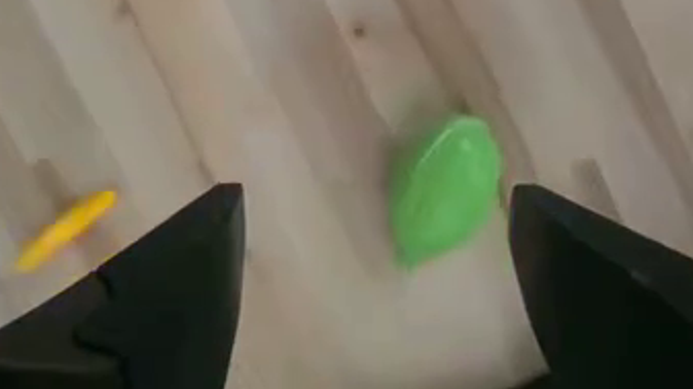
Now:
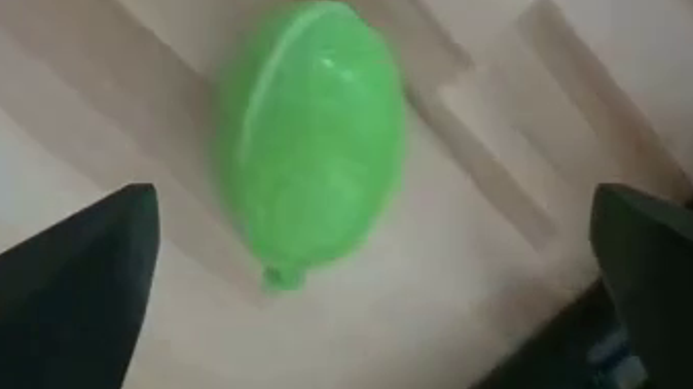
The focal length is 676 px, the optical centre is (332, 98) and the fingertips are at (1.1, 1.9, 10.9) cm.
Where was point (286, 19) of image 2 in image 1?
[450, 122]
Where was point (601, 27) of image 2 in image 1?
[623, 189]
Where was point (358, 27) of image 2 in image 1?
[486, 135]
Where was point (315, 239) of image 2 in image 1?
[432, 238]
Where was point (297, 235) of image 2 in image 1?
[424, 233]
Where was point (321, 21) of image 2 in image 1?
[468, 127]
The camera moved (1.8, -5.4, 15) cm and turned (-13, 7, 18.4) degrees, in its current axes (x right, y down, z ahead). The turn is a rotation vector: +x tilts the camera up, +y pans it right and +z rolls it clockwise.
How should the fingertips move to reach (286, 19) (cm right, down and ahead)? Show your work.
Same point in image 1: (450, 122)
Lens distortion: small
Corrected for the turn = (450, 122) rotated by (13, -7, -18.4) degrees = (346, -56)
Disparity in y = -56 - 19 = -75 px
Pixels from centre = -56 - 98 = -154 px
Depth = (focal length * move down - pixels from centre * move ahead) / disparity = (676 * (-5.4) - (-154) * 15) / (-75) = (-3650.4 - (-2310)) / (-75) = -1340.4 / (-75) = 17.9 cm
Right of the camera = (x - centre x) * depth / focal length = (286 - 332) * 17.9 / 676 = -1.2 cm
Down from the camera = (y - centre y) * depth / focal length = (19 - 98) * 17.9 / 676 = -2.1 cm
From the fingertips = (right, down, depth) - fingertips = (-1.2, -2.1, 17.9) - (1.1, 1.9, 10.9) = (-2.3, -4.0, 7.0) cm
Between the fingers? no
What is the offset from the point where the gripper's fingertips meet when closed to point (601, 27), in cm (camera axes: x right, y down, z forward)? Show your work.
Same point in image 1: (623, 189)
Lens distortion: small
Corrected for the turn = (623, 189) rotated by (13, -7, -18.4) degrees = (522, -44)
Disparity in x = 522 - 601 = -79 px
Pixels from centre = 522 - 332 = 190 px
Depth = (focal length * move right - pixels from centre * move ahead) / disparity = (676 * 1.8 - 190 * 15) / (-79) = (1216.8 - 2850) / (-79) = -1633.2 / (-79) = 20.7 cm
Right of the camera = (x - centre x) * depth / focal length = (601 - 332) * 20.7 / 676 = 8.2 cm
Down from the camera = (y - centre y) * depth / focal length = (27 - 98) * 20.7 / 676 = -2.2 cm
From the fingertips = (right, down, depth) - fingertips = (8.2, -2.2, 20.7) - (1.1, 1.9, 10.9) = (7.1, -4.1, 9.8) cm
Between the fingers? no
